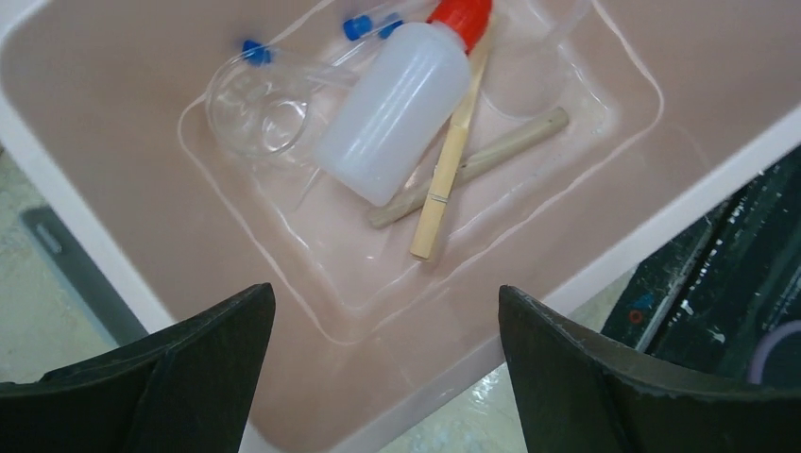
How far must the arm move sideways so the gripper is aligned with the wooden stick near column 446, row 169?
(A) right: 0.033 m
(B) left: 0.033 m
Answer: A
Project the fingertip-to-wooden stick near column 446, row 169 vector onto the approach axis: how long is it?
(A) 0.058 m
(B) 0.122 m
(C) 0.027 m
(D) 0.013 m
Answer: B
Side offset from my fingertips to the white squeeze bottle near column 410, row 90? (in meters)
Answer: Right: 0.010 m
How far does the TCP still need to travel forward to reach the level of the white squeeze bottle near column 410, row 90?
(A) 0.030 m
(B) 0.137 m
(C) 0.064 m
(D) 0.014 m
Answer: B
